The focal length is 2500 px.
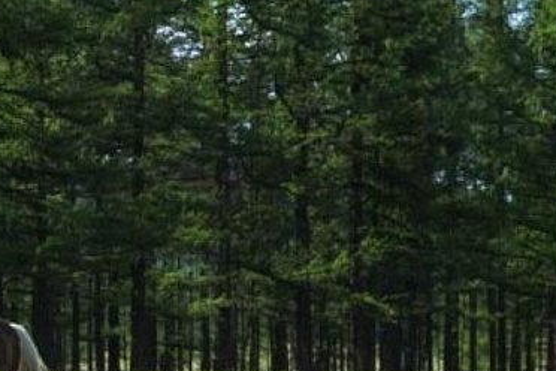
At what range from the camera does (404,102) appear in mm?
80312

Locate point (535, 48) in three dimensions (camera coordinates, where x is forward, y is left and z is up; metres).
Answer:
(79.32, -8.12, 4.30)

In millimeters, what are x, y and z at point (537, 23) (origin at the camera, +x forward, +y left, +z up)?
(73494, -7561, 4728)

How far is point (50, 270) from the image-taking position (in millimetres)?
76993

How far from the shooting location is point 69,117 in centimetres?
7508

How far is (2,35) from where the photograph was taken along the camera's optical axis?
72.3 metres

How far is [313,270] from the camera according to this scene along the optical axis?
7825 cm

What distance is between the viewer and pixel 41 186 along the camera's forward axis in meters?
77.2

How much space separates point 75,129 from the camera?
7639 centimetres

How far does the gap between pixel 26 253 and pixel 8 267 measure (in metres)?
0.66

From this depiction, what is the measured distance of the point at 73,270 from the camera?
77271 mm

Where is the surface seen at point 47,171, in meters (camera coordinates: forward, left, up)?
(76.38, 7.07, 0.44)

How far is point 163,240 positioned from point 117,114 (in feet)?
18.0

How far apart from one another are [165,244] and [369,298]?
6.97 meters

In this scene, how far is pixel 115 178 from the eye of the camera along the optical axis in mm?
78206
